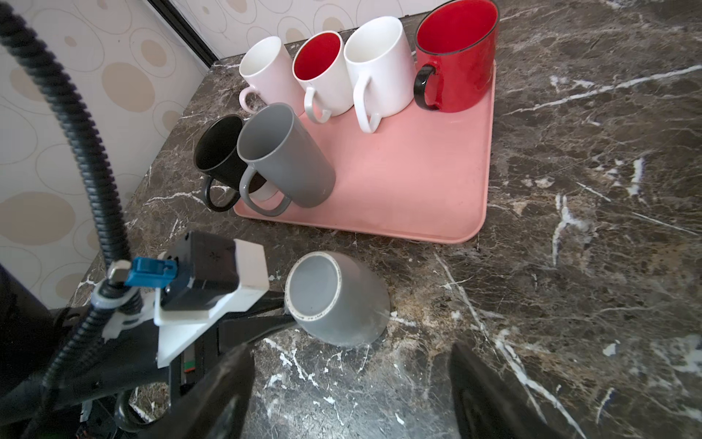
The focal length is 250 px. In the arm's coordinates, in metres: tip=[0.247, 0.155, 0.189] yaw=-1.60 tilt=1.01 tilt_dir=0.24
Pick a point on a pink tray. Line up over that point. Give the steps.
Pink tray: pixel (410, 189)
Spot straight below the gripper: (419, 356)
Gap right in the picture ≈ 0.015 m, after correcting for the viewing angle (in raw pixels, the point is left of the landing spot)
Gap up in the picture ≈ 0.174 m
Picture right, in the arm's axes = (cos(yaw), sin(yaw)) = (cos(-1.60), sin(-1.60)) = (-0.029, -1.000)
Picture up, in the arm's axes = (-sin(yaw), cos(yaw)) = (1.000, -0.029)
Move = gap right × picture right + gap up × picture up = 0.015 × (-0.029, -1.000) + 0.174 × (1.000, -0.029) = (0.174, -0.020) m
Target = tip + move = (0.247, 0.155) + (0.174, -0.020) = (0.421, 0.135) m
Length of the move = √(0.174² + (-0.020)²) = 0.175 m
Lined up to begin with (within 0.02 m)? 0.175 ≥ 0.02, so no
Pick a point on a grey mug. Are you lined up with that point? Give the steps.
Grey mug: pixel (281, 153)
Spot straight below the gripper: (419, 356)
Gap right in the picture ≈ -0.105 m
Gap up in the picture ≈ 0.184 m
Picture right, in the arm's axes = (cos(yaw), sin(yaw)) = (cos(-1.60), sin(-1.60)) = (-0.029, -1.000)
Picture up, in the arm's axes = (-sin(yaw), cos(yaw)) = (1.000, -0.029)
Move = gap right × picture right + gap up × picture up = -0.105 × (-0.029, -1.000) + 0.184 × (1.000, -0.029) = (0.187, 0.100) m
Target = tip + move = (0.247, 0.155) + (0.187, 0.100) = (0.434, 0.255) m
Length of the move = √(0.187² + 0.100²) = 0.212 m
Lined up (within 0.02 m)? 0.212 ≥ 0.02, so no
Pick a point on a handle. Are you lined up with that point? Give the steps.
Handle: pixel (249, 172)
Spot straight below the gripper: (419, 356)
Gap right in the picture ≈ -0.151 m
Gap up in the picture ≈ 0.177 m
Picture right, in the arm's axes = (cos(yaw), sin(yaw)) = (cos(-1.60), sin(-1.60)) = (-0.029, -1.000)
Picture up, in the arm's axes = (-sin(yaw), cos(yaw)) = (1.000, -0.029)
Move = gap right × picture right + gap up × picture up = -0.151 × (-0.029, -1.000) + 0.177 × (1.000, -0.029) = (0.181, 0.146) m
Target = tip + move = (0.247, 0.155) + (0.181, 0.146) = (0.428, 0.301) m
Length of the move = √(0.181² + 0.146²) = 0.233 m
Lined up (within 0.02 m)? 0.233 ≥ 0.02, so no
